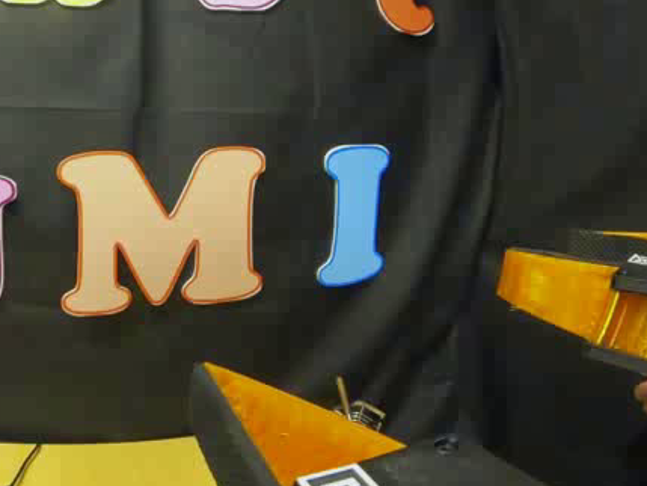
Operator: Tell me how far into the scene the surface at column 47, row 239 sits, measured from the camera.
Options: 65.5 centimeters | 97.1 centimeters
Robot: 65.5 centimeters
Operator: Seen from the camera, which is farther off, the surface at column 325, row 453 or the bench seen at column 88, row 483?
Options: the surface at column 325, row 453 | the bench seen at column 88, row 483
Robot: the bench seen at column 88, row 483
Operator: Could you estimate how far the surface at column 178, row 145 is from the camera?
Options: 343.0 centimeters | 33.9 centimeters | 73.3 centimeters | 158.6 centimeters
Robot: 73.3 centimeters
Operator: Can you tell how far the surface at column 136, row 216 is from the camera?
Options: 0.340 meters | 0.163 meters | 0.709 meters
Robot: 0.709 meters
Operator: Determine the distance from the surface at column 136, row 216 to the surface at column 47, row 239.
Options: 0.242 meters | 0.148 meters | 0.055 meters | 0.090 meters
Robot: 0.148 meters
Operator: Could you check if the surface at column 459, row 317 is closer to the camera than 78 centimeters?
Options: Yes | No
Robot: No
